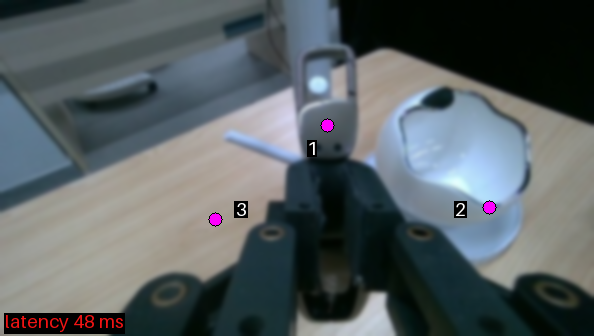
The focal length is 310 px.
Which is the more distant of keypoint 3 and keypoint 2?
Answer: keypoint 3
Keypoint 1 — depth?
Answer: 10.5 cm
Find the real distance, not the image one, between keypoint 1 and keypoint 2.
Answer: 20.1 cm
